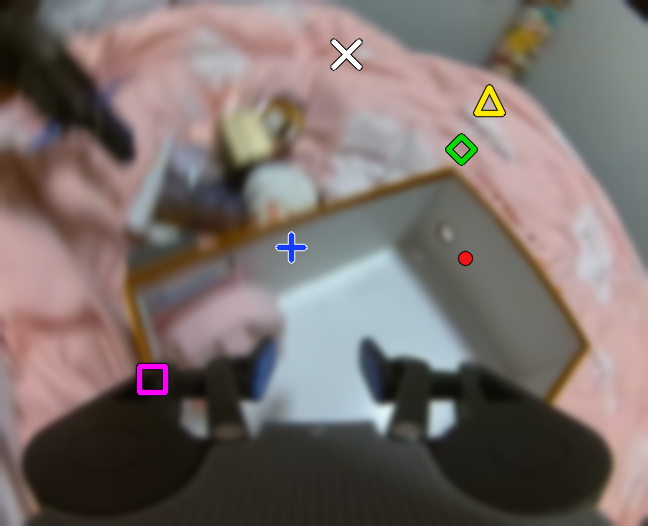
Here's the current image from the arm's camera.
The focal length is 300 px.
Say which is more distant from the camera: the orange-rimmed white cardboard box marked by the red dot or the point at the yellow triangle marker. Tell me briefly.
It's the point at the yellow triangle marker.
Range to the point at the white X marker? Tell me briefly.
45.7 centimeters or so.
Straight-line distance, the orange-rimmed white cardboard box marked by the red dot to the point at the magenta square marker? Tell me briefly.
That's roughly 27.1 centimeters.
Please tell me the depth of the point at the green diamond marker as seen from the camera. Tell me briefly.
I'd estimate 42.0 centimeters.
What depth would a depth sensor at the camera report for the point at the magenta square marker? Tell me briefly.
The depth is 7.8 centimeters.
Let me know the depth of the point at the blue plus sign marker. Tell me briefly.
Approximately 22.4 centimeters.
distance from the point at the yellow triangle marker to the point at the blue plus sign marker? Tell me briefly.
roughly 62.5 centimeters
